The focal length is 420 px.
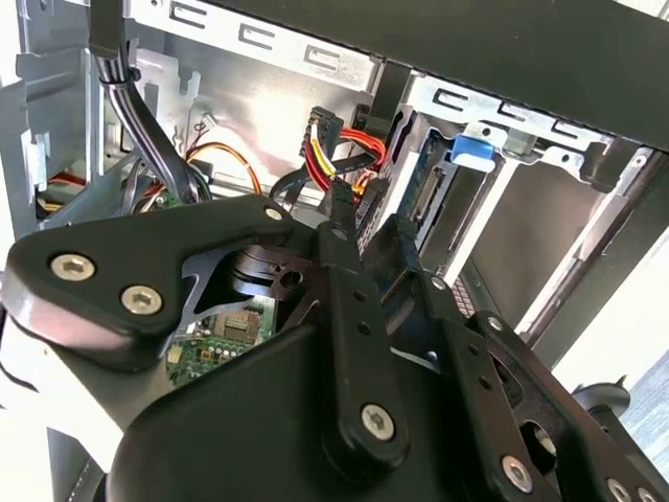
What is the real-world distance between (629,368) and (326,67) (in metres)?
0.50

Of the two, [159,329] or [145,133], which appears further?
[145,133]

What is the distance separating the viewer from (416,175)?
7.36 inches

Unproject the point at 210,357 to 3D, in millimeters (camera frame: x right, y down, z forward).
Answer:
(-122, 108, 415)

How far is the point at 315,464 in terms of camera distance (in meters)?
0.06

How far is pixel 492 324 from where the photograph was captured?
0.381ft

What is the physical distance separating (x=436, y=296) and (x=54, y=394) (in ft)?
0.29

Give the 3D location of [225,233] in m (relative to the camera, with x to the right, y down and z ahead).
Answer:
(-0.024, -0.003, 0.095)

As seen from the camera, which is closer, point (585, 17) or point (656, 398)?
point (585, 17)

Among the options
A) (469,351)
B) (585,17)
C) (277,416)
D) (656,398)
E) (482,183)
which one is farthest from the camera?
(656,398)

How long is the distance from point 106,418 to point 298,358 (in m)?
0.03

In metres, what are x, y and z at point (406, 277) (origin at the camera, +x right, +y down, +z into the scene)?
(0.022, 0.009, 0.127)

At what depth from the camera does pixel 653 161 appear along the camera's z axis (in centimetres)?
15.5

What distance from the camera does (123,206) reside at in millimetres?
250

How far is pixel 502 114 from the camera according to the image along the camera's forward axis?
0.15 meters

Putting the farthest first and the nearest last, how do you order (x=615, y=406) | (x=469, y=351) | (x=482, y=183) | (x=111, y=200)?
1. (x=615, y=406)
2. (x=111, y=200)
3. (x=482, y=183)
4. (x=469, y=351)

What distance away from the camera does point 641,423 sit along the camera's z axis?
1868 millimetres

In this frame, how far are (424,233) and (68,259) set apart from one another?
0.489ft

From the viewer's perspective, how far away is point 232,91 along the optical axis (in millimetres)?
303

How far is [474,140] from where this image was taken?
0.541 feet

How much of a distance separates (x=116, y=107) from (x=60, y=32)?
0.03m

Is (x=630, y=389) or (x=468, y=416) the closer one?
(x=468, y=416)

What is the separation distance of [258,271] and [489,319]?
6.7cm
